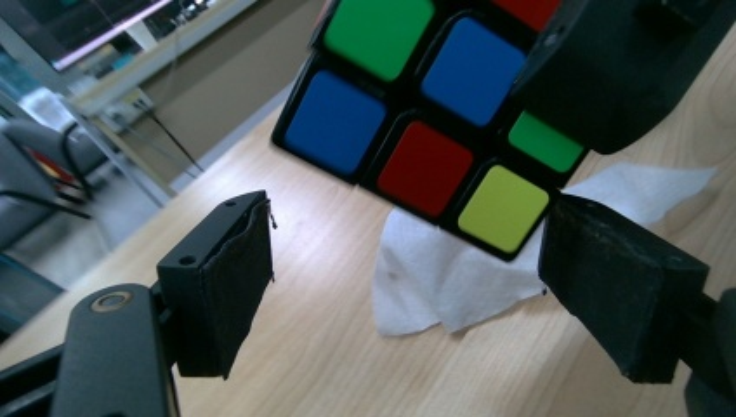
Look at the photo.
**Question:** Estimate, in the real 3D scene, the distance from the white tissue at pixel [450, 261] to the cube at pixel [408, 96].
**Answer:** approximately 13.0 cm

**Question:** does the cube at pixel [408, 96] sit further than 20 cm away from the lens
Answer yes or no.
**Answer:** no

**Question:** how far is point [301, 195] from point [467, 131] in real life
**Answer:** approximately 24.8 cm

